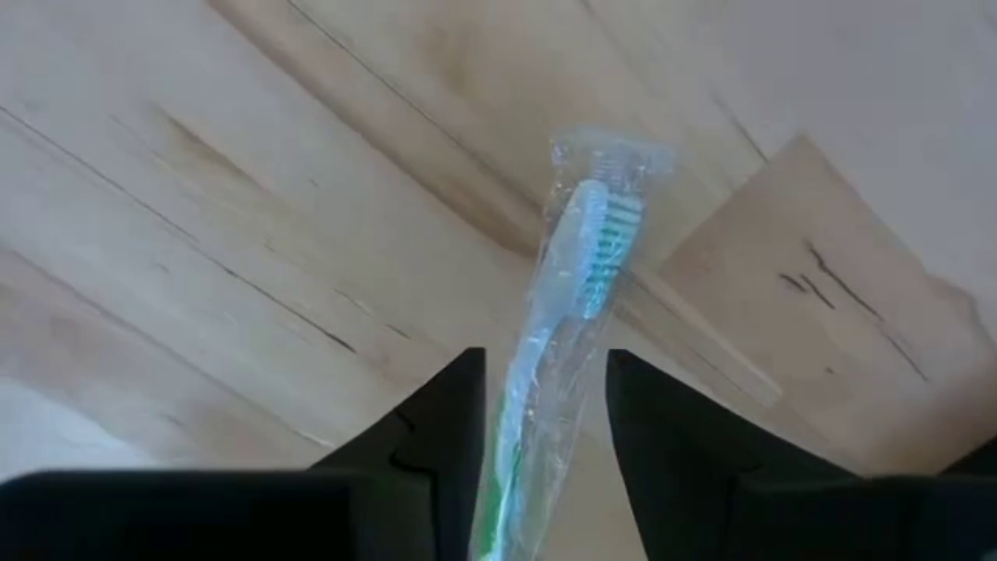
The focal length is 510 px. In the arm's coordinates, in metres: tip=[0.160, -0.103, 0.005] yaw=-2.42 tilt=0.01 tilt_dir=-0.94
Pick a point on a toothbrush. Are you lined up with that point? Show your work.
Toothbrush: pixel (597, 228)
Going straight down, the gripper lands at: (542, 337)
Error right in the image: about 0.011 m
Error up in the image: about 0.028 m
Image right, in the arm's axes = (cos(yaw), sin(yaw)) = (cos(-2.42), sin(-2.42)) = (-0.751, -0.661)
Image up, in the arm's axes = (-sin(yaw), cos(yaw)) = (0.661, -0.751)
Move = error right * image right + error up * image up = 0.011 * (-0.751, -0.661) + 0.028 * (0.661, -0.751) = (0.010, -0.028) m
Target = tip + move = (0.160, -0.103) + (0.010, -0.028) = (0.170, -0.131) m
Length of the move = sqrt(0.010^2 + (-0.028)^2) = 0.030 m
Lined up (within 0.02 m)? 0.030 >= 0.02, so no
